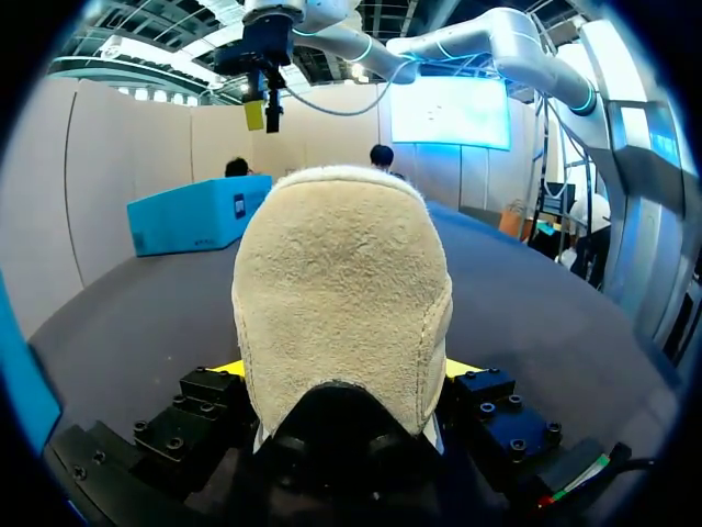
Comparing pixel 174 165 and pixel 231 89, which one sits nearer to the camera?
pixel 174 165

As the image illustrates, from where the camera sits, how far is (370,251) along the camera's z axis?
6.2cm

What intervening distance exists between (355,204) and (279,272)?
28 mm

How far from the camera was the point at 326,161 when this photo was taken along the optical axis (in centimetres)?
224.9

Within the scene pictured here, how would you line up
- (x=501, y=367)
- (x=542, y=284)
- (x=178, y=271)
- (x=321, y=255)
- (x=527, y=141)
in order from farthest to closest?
(x=527, y=141) > (x=178, y=271) > (x=542, y=284) > (x=501, y=367) > (x=321, y=255)

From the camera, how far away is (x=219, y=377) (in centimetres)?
6.7

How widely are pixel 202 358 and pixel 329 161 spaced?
241.1 cm

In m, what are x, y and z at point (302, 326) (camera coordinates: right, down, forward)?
(-0.013, 0.016, 0.061)

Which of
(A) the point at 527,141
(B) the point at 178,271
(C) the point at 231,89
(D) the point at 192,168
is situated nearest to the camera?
(B) the point at 178,271

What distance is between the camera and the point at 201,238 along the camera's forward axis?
1.315 ft

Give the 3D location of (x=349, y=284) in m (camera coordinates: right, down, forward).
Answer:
(0.000, 0.004, 0.062)

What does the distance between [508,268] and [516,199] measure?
2.053 metres

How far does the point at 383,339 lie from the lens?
0.062 metres

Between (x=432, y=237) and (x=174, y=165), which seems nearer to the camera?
(x=432, y=237)

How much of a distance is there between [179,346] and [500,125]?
218.0cm

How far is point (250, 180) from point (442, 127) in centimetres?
174.4

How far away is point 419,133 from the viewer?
168.2 centimetres

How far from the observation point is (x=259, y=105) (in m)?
0.205

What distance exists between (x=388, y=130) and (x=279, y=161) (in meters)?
1.246

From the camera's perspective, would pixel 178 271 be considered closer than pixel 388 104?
Yes

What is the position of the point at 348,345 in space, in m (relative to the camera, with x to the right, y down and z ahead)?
(0.000, 0.021, 0.061)

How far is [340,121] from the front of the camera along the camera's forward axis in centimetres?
205.2

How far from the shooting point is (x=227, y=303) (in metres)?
0.227
